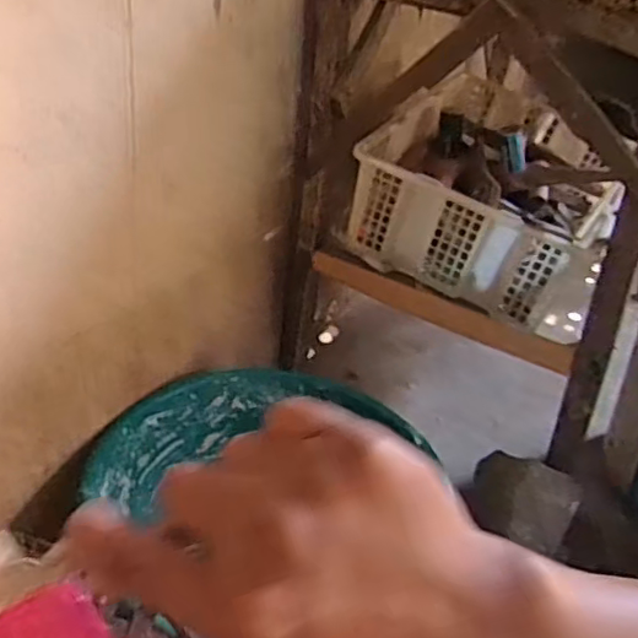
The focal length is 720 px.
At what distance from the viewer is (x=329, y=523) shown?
215 millimetres

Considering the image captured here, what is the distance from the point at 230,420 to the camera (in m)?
1.09

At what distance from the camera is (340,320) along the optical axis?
1507 mm

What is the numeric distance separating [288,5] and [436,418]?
77.0 cm

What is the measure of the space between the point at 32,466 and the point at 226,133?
48.1 centimetres

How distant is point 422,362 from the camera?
4.655 ft

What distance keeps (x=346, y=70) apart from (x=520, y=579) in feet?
3.16

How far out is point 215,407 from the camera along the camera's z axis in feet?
3.53

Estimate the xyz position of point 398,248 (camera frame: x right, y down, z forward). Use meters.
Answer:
(0.119, -0.108, 1.098)

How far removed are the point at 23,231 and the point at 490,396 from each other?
959 millimetres

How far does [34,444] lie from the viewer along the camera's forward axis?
2.716 ft

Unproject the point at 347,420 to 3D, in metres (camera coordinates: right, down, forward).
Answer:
(0.009, 0.033, 0.244)

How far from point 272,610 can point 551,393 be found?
1.23 meters

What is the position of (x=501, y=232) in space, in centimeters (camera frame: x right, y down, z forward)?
(25.0, -12.0, 100.1)

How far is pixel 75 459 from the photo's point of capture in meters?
0.89

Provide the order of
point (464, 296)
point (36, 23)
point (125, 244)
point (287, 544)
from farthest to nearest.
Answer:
point (464, 296), point (125, 244), point (36, 23), point (287, 544)

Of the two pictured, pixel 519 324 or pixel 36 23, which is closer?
pixel 36 23

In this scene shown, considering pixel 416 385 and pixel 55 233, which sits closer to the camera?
pixel 55 233

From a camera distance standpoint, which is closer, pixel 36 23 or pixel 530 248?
pixel 36 23

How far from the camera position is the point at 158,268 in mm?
914

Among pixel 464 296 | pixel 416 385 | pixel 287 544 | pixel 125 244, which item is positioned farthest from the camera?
pixel 416 385

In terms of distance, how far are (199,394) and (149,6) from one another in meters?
0.54

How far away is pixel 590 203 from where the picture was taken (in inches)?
53.77
